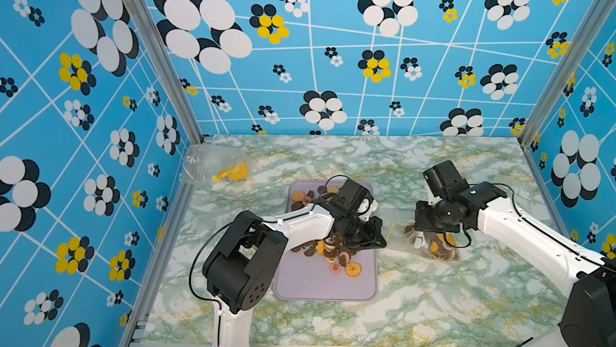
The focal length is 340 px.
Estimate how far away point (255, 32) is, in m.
0.967
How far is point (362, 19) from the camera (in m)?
0.945
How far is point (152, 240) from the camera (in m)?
1.011
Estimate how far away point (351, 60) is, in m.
1.037
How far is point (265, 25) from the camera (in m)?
0.948
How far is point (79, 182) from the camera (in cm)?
72.7
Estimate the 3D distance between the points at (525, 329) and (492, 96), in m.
0.697
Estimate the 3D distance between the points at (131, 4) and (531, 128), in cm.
126.8
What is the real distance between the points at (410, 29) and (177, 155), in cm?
84.0
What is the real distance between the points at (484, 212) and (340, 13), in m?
0.657
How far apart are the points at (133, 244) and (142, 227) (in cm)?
5.2
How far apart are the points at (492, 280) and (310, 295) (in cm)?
48.0
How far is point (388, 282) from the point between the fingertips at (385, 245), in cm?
9.7
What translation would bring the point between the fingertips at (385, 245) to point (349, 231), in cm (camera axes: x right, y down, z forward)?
-9.8, -5.6, -10.6
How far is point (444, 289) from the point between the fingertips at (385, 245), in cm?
18.9
